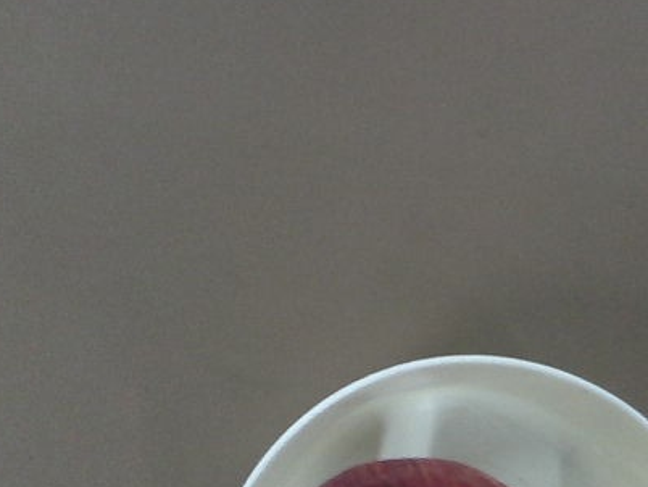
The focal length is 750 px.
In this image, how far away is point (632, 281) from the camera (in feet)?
0.700

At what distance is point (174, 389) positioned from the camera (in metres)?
0.221

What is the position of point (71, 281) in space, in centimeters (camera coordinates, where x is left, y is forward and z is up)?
(7.4, 22.6, -1.1)

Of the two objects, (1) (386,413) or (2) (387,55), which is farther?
(2) (387,55)

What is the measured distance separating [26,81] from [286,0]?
83 millimetres

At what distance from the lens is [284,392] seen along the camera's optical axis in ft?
0.716

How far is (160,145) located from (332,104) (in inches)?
2.10

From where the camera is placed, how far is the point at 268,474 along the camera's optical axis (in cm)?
17.5

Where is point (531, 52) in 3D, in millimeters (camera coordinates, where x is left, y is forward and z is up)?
(-62, 222, 58)

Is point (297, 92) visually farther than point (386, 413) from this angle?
Yes

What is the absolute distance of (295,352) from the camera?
0.219 m

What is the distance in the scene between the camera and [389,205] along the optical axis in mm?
221

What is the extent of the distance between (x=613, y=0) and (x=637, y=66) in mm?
22

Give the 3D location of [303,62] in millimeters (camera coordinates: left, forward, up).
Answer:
(6, 227, 55)

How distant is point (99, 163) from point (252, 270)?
5.6cm

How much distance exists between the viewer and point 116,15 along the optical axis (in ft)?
0.764

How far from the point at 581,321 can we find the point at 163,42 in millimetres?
150

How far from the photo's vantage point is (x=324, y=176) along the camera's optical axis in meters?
0.224

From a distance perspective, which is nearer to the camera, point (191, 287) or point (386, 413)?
point (386, 413)

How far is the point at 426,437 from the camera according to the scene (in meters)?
0.206

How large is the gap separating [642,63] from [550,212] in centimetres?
5.3
